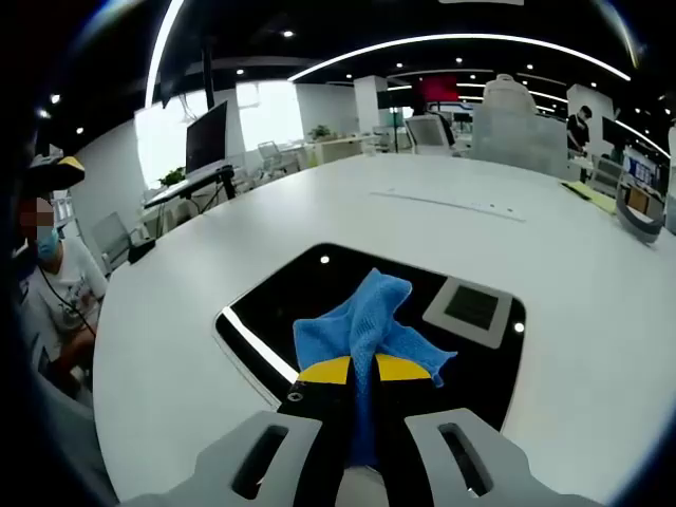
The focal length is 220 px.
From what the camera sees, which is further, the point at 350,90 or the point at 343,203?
the point at 350,90

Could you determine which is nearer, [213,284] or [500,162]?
[213,284]

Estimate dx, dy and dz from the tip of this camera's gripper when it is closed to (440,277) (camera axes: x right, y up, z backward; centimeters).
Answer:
(6.7, 4.0, -5.9)

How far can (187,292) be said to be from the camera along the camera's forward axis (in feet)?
0.731

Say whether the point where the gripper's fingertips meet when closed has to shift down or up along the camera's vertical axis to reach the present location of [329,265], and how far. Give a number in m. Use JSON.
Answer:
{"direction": "up", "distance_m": 0.049}

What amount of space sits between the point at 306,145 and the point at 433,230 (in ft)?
13.092

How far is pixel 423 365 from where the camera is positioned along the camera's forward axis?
0.110 metres

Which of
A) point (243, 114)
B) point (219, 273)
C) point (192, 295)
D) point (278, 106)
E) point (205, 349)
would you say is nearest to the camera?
point (205, 349)

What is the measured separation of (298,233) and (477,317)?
25.3 centimetres

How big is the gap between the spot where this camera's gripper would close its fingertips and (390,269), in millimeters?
94

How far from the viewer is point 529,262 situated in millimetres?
189

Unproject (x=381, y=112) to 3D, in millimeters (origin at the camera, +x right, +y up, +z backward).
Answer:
(760, 3792, -4798)

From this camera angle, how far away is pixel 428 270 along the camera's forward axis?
0.643 ft

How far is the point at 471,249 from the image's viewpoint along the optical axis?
0.224 metres

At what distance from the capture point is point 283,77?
382.5 cm

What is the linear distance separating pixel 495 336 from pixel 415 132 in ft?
6.738

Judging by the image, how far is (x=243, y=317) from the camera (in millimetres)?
174

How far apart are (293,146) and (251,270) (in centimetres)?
517.7

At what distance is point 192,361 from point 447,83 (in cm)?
306.2

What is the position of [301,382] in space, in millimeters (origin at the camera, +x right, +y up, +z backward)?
(-20, -49, -77)

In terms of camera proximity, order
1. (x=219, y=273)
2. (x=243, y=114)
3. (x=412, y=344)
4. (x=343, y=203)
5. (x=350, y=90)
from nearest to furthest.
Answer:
(x=412, y=344) < (x=219, y=273) < (x=343, y=203) < (x=243, y=114) < (x=350, y=90)

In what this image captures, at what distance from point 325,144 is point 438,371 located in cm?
380.4

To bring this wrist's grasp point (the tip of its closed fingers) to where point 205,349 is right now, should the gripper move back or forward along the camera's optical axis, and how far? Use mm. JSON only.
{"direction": "forward", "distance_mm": 22}

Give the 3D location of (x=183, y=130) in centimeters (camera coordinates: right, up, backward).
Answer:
(-319.2, 244.0, -274.3)

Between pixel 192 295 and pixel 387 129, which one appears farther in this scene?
pixel 387 129

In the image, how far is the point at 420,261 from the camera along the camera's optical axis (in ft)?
0.717

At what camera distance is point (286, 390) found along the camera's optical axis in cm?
11.6
